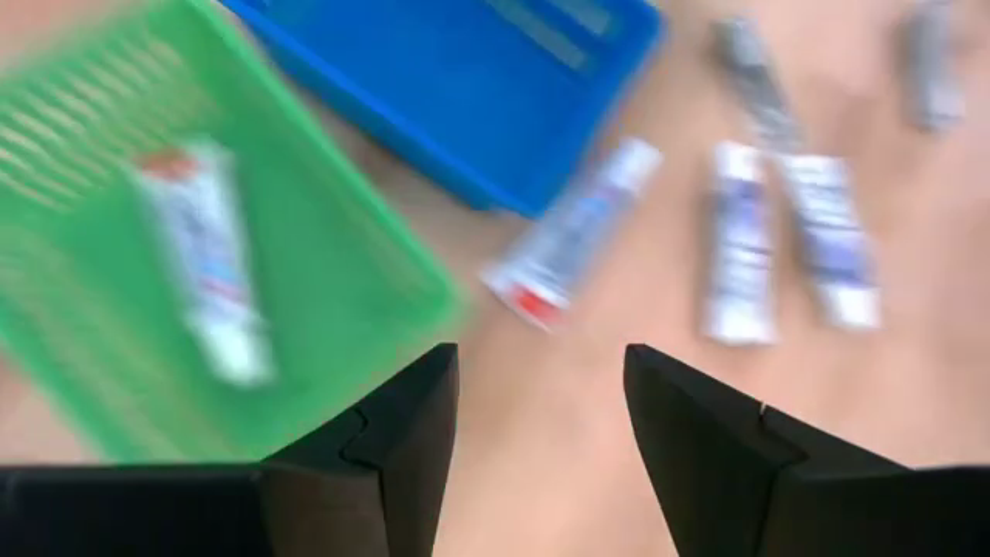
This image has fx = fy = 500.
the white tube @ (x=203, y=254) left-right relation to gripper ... left
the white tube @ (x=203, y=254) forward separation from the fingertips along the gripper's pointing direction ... 9.2 cm
